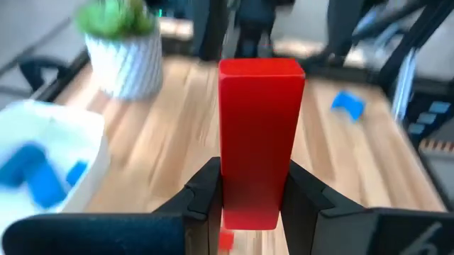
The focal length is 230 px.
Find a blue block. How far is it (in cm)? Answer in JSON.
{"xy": [347, 102], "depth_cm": 52.0}
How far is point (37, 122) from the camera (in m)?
0.347
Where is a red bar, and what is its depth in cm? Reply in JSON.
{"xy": [260, 81], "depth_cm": 6.5}
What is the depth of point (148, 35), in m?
0.406
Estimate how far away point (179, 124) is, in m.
0.446
